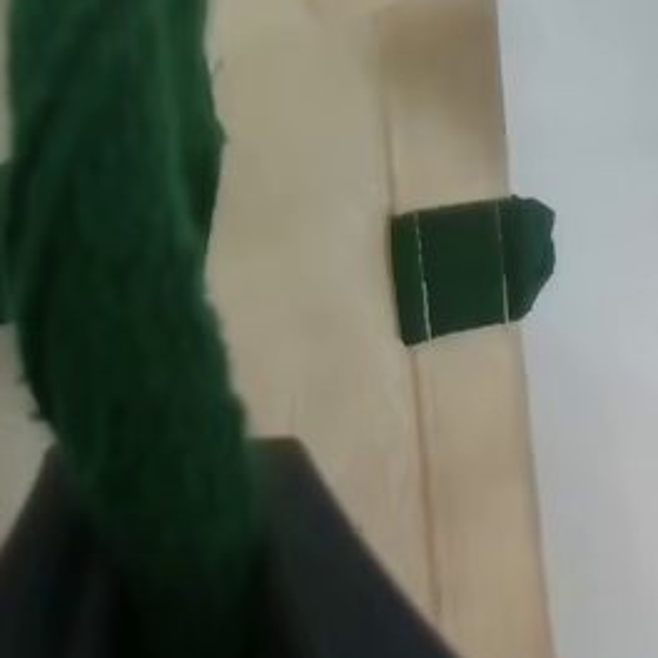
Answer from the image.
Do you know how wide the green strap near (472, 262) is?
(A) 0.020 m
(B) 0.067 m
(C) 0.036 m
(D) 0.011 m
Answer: C
